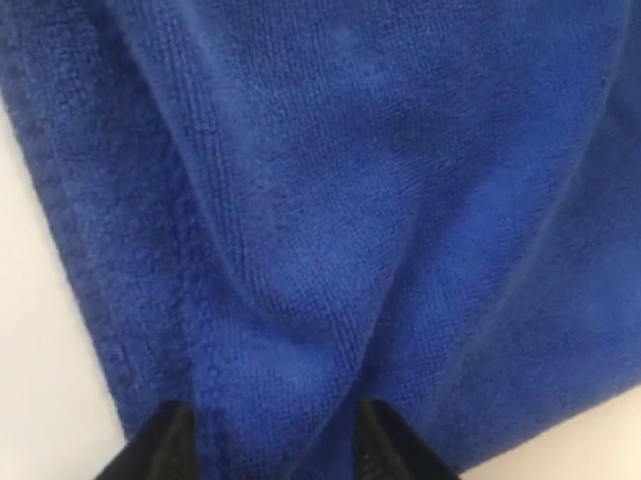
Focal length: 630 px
> what in-plane offset gets the end effector aligned with the blue towel at (317, 205) in the wrist cam view
Report lengths in m.
Shift 0.010m to the right and 0.038m up.
> How far ahead of the fingertips, along the gripper's axis, is the blue towel at (317, 205) (m)?
0.035m in the pointing direction.
